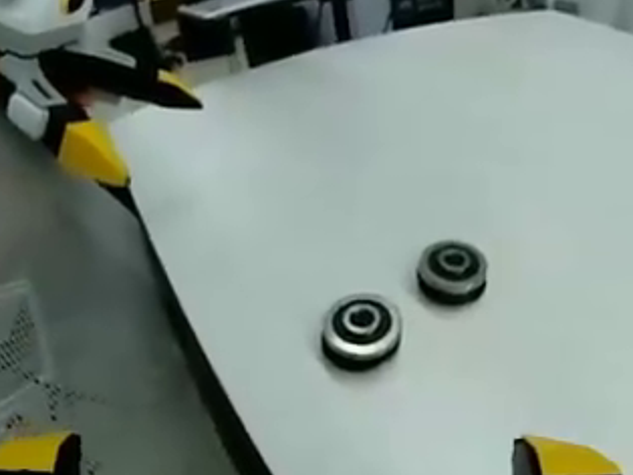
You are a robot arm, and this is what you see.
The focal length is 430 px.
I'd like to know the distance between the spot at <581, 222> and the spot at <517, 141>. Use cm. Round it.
Around 13 centimeters, point to point.
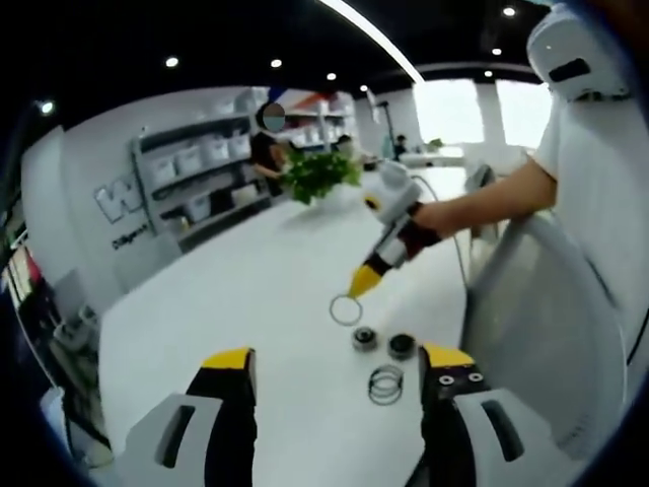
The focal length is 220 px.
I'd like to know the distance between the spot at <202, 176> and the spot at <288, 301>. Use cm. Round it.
Around 250 centimeters, point to point.
